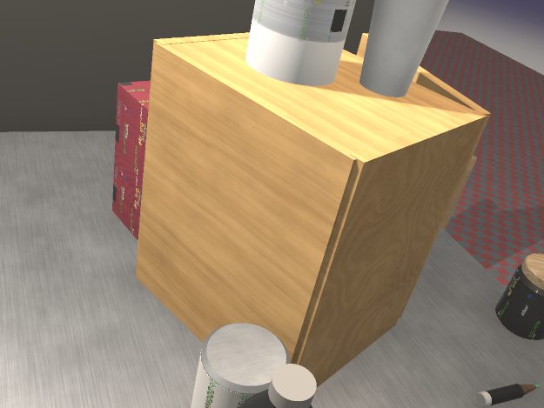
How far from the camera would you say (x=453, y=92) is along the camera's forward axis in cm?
55.9

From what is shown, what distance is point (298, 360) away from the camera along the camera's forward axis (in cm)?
48.9

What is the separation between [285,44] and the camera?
0.467m

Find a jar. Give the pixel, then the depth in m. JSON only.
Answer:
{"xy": [536, 297], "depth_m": 0.657}

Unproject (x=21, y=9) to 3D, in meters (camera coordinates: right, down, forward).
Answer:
(-0.355, -0.276, 0.785)

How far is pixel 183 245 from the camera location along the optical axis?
1.847ft

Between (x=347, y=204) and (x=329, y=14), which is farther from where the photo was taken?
(x=329, y=14)

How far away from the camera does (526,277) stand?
670 millimetres

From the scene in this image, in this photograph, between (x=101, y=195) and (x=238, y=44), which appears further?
(x=101, y=195)

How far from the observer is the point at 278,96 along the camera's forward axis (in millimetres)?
452

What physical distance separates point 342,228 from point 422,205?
140mm

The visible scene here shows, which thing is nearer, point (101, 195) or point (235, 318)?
point (235, 318)

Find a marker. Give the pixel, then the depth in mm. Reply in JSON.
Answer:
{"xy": [504, 394], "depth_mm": 587}

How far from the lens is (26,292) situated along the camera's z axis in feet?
1.974

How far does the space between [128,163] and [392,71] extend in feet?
1.155

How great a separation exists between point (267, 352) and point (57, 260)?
328 mm

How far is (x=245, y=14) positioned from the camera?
922mm

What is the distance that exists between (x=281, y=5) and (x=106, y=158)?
19.70 inches

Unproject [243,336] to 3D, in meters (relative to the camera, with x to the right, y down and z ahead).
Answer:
(-0.024, 0.112, 0.459)
